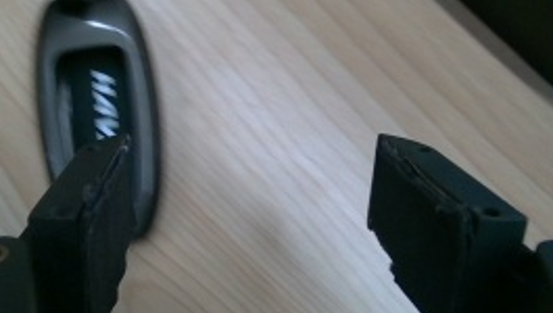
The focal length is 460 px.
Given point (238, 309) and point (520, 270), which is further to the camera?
point (238, 309)

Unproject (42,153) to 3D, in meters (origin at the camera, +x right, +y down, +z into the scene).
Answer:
(-0.084, -0.001, 0.153)

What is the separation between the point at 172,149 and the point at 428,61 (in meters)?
0.105

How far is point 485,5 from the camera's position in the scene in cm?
18.5

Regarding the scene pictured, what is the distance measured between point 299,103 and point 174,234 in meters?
0.067

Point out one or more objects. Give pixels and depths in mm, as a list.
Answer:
- key fob [94,88]: 145 mm

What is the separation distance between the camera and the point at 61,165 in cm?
14.4

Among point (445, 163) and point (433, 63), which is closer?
point (445, 163)

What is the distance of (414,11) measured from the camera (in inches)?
7.39

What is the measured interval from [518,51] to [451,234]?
14.1 centimetres

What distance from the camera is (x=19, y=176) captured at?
15.0 centimetres

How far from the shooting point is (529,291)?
0.238 ft

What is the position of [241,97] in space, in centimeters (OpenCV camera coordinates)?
(-1.4, -2.2, 17.0)

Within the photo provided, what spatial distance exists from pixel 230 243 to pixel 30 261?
0.101 m

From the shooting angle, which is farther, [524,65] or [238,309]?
[524,65]

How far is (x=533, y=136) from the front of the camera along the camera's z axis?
18.5 centimetres

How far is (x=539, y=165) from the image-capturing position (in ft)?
0.602

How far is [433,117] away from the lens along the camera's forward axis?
18.0cm
